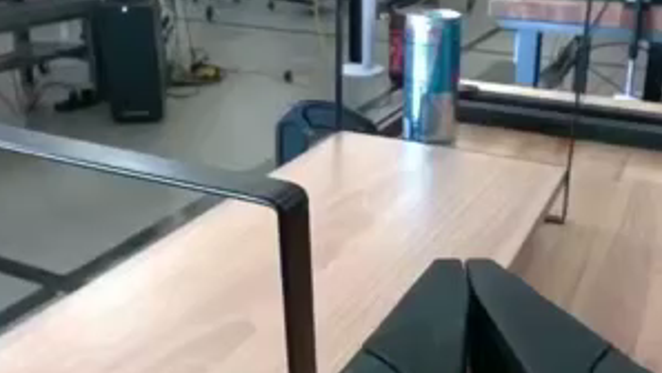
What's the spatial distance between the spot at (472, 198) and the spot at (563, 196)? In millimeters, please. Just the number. 147
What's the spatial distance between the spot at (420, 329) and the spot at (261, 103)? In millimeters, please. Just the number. 3863
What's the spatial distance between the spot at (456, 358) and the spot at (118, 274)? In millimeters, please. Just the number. 355
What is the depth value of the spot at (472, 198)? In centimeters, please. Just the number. 49.1
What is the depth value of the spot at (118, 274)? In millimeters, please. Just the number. 403
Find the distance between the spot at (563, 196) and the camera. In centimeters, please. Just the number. 59.9
